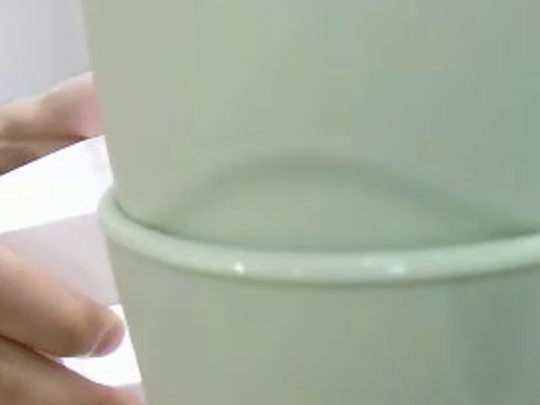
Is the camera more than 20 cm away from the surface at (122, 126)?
No.

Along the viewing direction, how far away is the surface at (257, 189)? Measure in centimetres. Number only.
6.9

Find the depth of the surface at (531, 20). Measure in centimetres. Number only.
6.1

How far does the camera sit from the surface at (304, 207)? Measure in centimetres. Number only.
6.8

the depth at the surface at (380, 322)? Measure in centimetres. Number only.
6.7

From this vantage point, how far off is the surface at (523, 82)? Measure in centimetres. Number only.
6.2

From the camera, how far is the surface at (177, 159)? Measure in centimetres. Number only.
7.3

